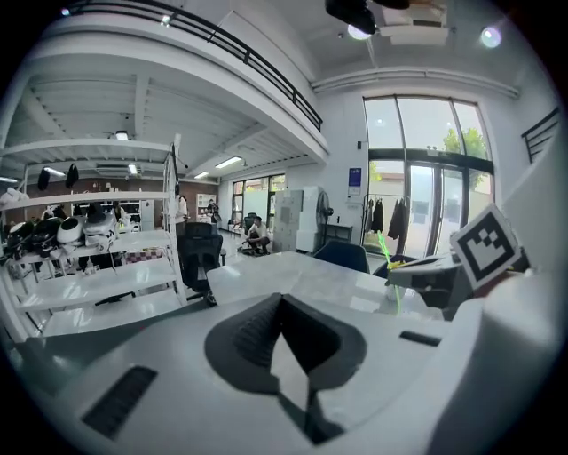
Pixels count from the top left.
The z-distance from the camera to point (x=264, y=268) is 68.5cm.
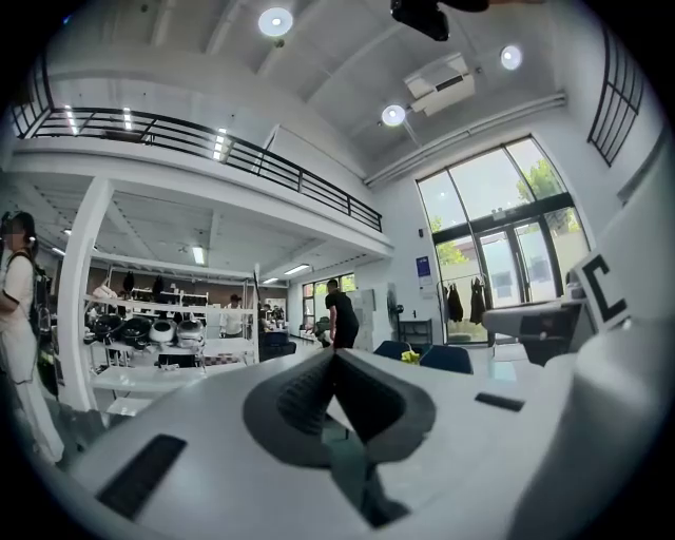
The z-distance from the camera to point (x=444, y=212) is 337.8cm.
